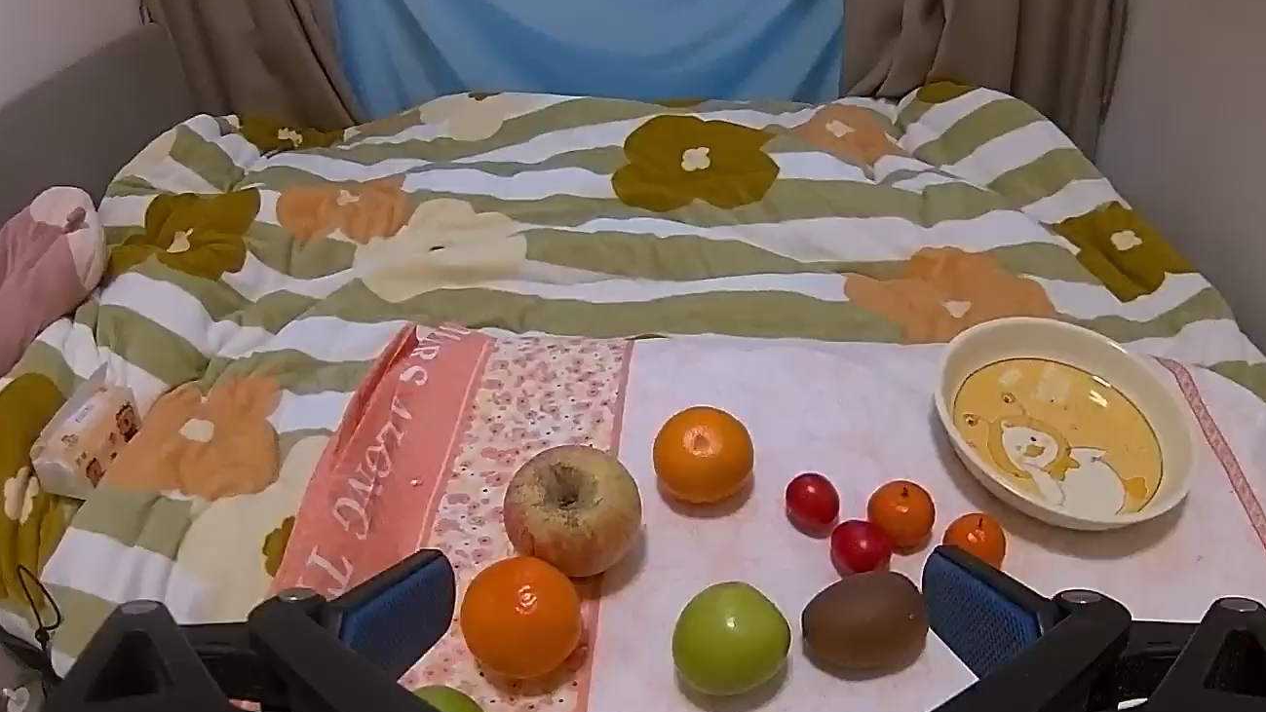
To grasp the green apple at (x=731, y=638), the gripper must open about 5.6 centimeters.
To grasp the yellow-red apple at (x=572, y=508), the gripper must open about 7.2 centimeters.
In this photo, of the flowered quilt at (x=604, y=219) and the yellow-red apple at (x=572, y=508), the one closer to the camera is the yellow-red apple.
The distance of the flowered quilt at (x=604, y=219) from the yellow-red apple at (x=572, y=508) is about 73.6 centimeters.
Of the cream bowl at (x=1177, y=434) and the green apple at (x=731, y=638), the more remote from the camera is the cream bowl.
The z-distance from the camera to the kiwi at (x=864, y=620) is 33.6 centimeters.
